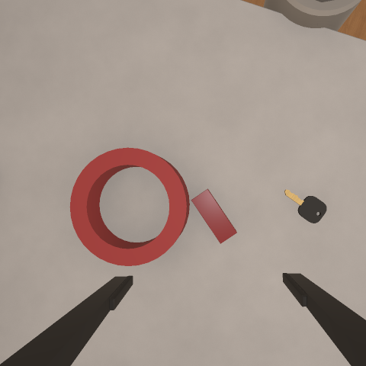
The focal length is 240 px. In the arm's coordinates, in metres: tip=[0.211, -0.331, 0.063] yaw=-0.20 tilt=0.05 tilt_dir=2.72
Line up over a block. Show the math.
Block: pixel (214, 216)
Spot straight below the gripper: (212, 236)
Gap right in the picture ~ 0.003 m
Gap up in the picture ~ 0.021 m
Picture right, in the arm's axes = (cos(yaw), sin(yaw)) = (cos(-0.20), sin(-0.20)) = (0.980, -0.199)
Picture up, in the arm's axes = (-sin(yaw), cos(yaw)) = (0.199, 0.980)
Move = gap right * picture right + gap up * picture up = 0.003 * (0.980, -0.199) + 0.021 * (0.199, 0.980) = (0.007, 0.020) m
Target = tip + move = (0.211, -0.331) + (0.007, 0.020) = (0.218, -0.311) m
Distance to move = sqrt(0.007**2 + 0.020**2) = 0.021 m
Lined up to begin with (within 0.02 m)? 0.021 >= 0.02, so no
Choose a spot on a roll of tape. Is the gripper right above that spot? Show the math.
Roll of tape: pixel (93, 220)
Spot straight below the gripper: (212, 236)
Gap right in the picture ~ -0.111 m
Gap up in the picture ~ 0.019 m
Picture right, in the arm's axes = (cos(yaw), sin(yaw)) = (cos(-0.20), sin(-0.20)) = (0.980, -0.199)
Picture up, in the arm's axes = (-sin(yaw), cos(yaw)) = (0.199, 0.980)
Move = gap right * picture right + gap up * picture up = -0.111 * (0.980, -0.199) + 0.019 * (0.199, 0.980) = (-0.105, 0.041) m
Target = tip + move = (0.211, -0.331) + (-0.105, 0.041) = (0.106, -0.290) m
Distance to move = sqrt((-0.105)**2 + 0.041**2) = 0.113 m
Lined up (within 0.02 m)? 0.113 >= 0.02, so no
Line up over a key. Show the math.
Key: pixel (308, 206)
Spot straight below the gripper: (212, 236)
Gap right in the picture ~ 0.093 m
Gap up in the picture ~ 0.028 m
Picture right, in the arm's axes = (cos(yaw), sin(yaw)) = (cos(-0.20), sin(-0.20)) = (0.980, -0.199)
Picture up, in the arm's axes = (-sin(yaw), cos(yaw)) = (0.199, 0.980)
Move = gap right * picture right + gap up * picture up = 0.093 * (0.980, -0.199) + 0.028 * (0.199, 0.980) = (0.097, 0.009) m
Target = tip + move = (0.211, -0.331) + (0.097, 0.009) = (0.308, -0.322) m
Distance to move = sqrt(0.097**2 + 0.009**2) = 0.097 m
Lined up to begin with (within 0.02 m)? 0.097 >= 0.02, so no
